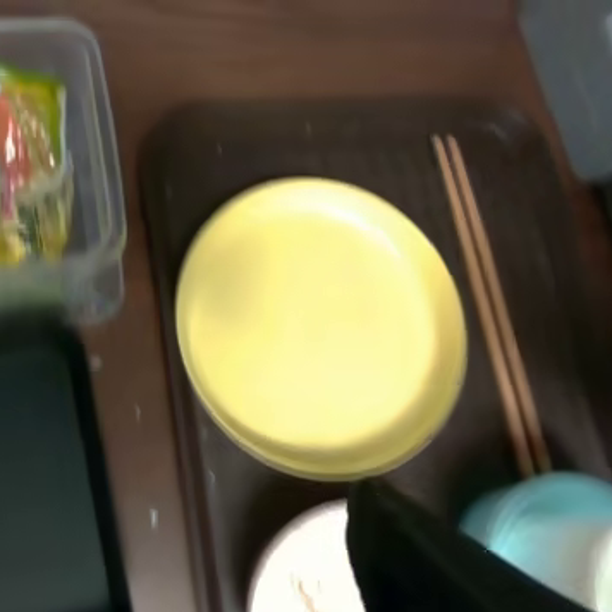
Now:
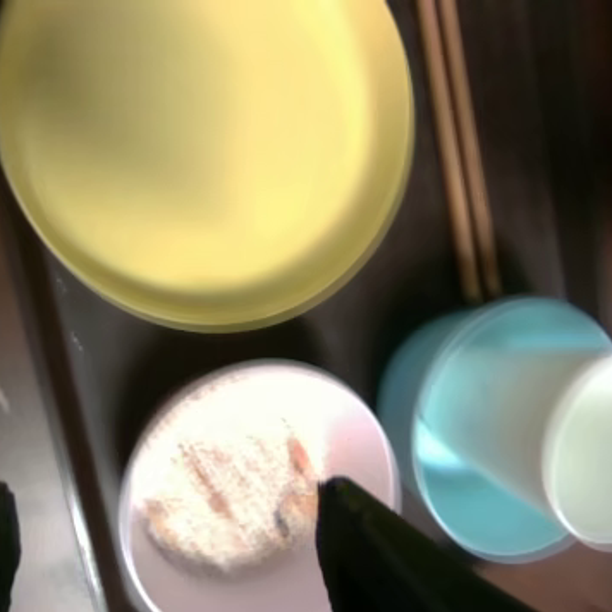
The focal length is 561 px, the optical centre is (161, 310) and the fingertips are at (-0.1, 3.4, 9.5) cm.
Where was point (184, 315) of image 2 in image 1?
[294, 462]
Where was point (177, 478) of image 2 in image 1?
[291, 607]
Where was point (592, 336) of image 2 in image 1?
out of view
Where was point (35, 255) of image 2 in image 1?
[188, 408]
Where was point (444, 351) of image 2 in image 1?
[502, 513]
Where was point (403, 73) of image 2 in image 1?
[453, 296]
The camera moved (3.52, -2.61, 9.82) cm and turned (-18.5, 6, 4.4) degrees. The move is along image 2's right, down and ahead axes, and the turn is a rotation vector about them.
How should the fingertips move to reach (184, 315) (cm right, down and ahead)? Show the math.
In image 1: (294, 462)
Lens distortion: small
Corrected for the turn = (294, 462) rotated by (18.5, -6, -4.4) degrees = (234, 268)
Shift in x = 234 − 184 = 50 px
Pixels from centre = 234 − 161 = 73 px
Depth = (focal length × move right − pixels from centre × move ahead) ÷ shift = (561 × 3.52 − 73 × 9.82) ÷ 50 = (1974.72 − 716.86) ÷ 50 = 1257.86 ÷ 50 = 25.2 cm
Right of the camera = (x − centre x) × depth ÷ focal length = (184 − 161) × 25.2 ÷ 561 = 1.0 cm
Down from the camera = (y − centre y) × depth ÷ focal length = (315 − 310) × 25.2 ÷ 561 = 0.2 cm
From the fingertips = (right, down, depth) − fingertips = (1.0, 0.2, 25.2) − (-0.1, 3.4, 9.5) = (1.1, -3.2, 15.7) cm
Between the fingers? no
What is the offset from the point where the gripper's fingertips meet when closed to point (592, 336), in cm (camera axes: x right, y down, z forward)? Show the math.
In image 1: out of view, so can't triangulate
Estimated depth ≈ 24.9 cm
Right of the camera ≈ 19.4 cm
Down from the camera ≈ 1.2 cm
From the fingertips = (right, down, depth) − fingertips = (19.4, 1.2, 24.9) − (-0.1, 3.4, 9.5) = (19.5, -2.2, 15.4) cm
Between the fingers? no
